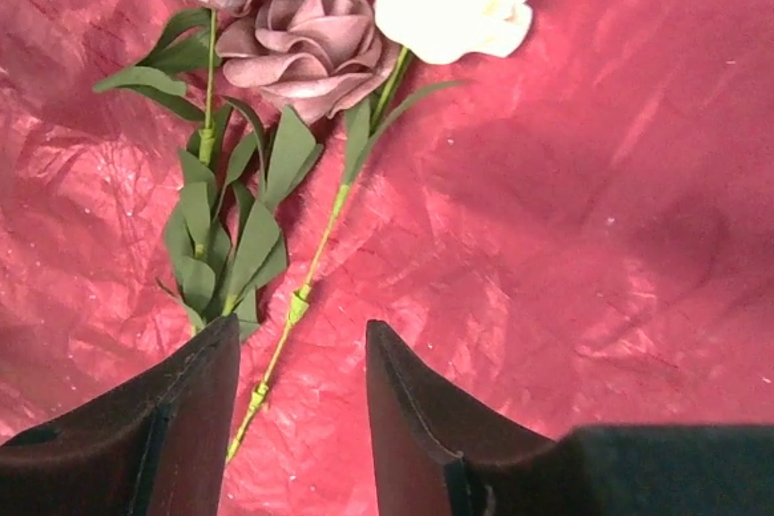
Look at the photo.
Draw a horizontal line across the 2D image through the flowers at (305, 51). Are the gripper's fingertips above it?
No.
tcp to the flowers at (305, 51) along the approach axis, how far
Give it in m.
0.072 m or so.
